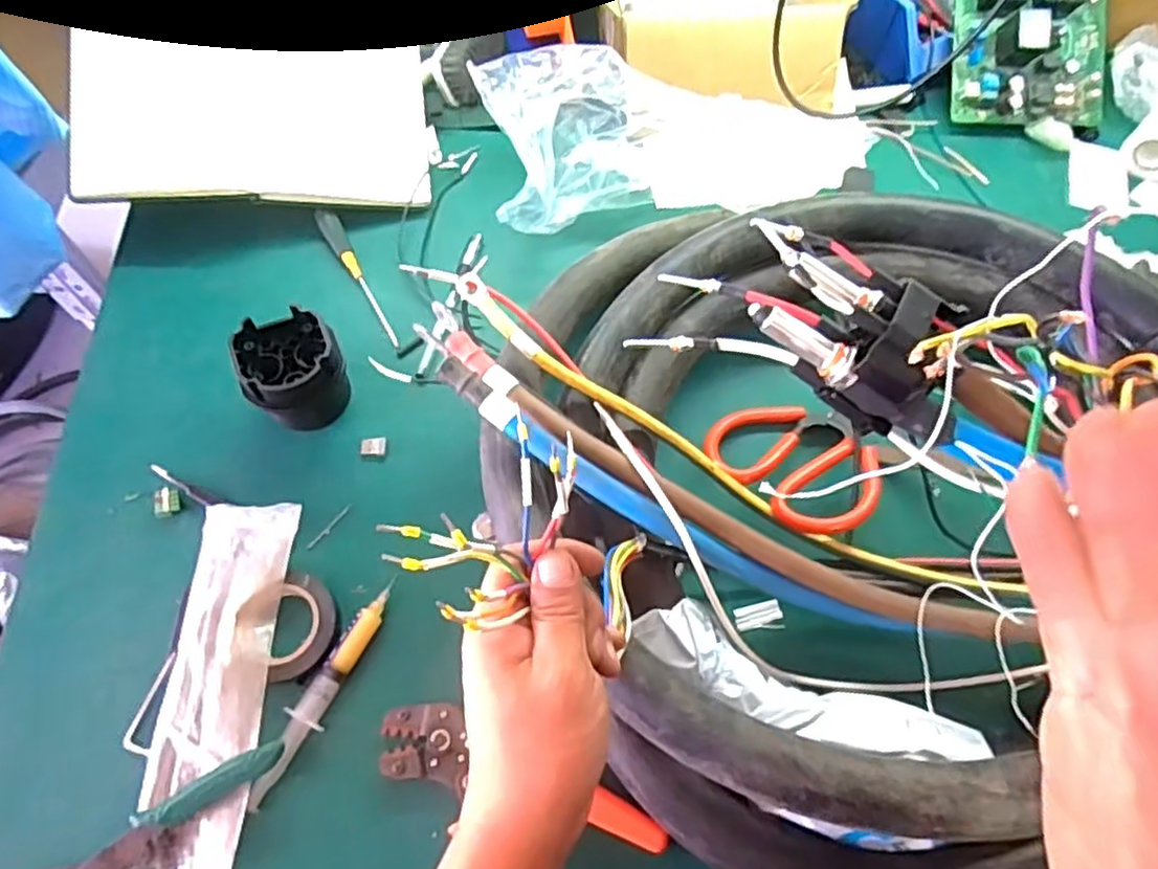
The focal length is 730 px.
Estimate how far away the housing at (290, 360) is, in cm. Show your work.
Edge pixels: (293, 305), (293, 430)
True span ~ 9.2 cm
Apparent span = 430 - 305 = 125 px
Depth = focal length * true span / apparent span = 730 * 9.2 / 125 = 53.7 cm
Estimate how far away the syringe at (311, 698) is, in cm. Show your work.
Edge pixels: (386, 604), (250, 793)
True span ~ 15.1 cm
Apparent span = sqrt((386 - 250)**2 + (793 - 604)**2) = 233 px
Depth = focal length * true span / apparent span = 730 * 15.1 / 233 = 47.3 cm
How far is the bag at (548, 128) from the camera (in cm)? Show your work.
Edge pixels: (539, 47), (573, 223)
True span ~ 15.4 cm
Apparent span = sqrt((573 - 539)**2 + (223 - 47)**2) = 179 px
Depth = focal length * true span / apparent span = 730 * 15.4 / 179 = 62.8 cm
